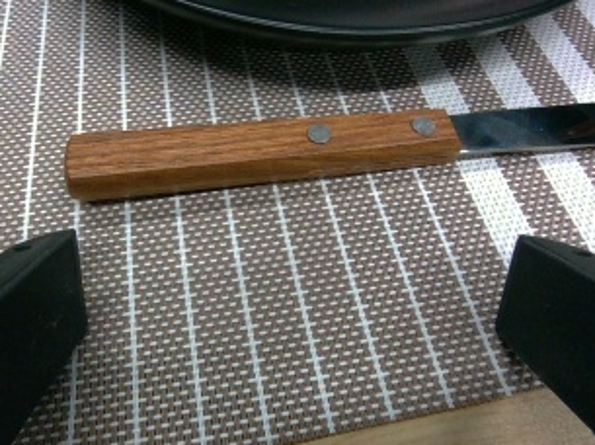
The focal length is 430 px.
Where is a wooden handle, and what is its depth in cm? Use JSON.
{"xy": [123, 164], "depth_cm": 9.8}
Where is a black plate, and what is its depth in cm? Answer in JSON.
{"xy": [377, 24], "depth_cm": 11.5}
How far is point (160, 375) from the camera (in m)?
0.088
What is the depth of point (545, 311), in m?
0.073
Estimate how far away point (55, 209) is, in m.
0.107
